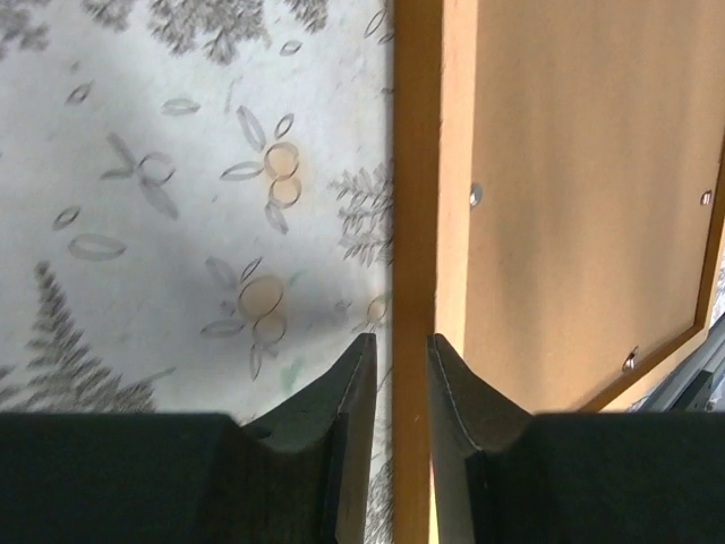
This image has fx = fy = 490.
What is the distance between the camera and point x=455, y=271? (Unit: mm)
The depth is 155 mm.
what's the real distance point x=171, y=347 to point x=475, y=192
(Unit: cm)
~10.7 cm
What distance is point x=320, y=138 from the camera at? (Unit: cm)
Maybe 13.7 cm.
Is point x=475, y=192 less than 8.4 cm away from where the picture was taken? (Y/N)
N
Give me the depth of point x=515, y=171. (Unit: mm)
It's 181 mm away.
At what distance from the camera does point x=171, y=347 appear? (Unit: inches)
The camera is 4.8 in from point x=171, y=347.
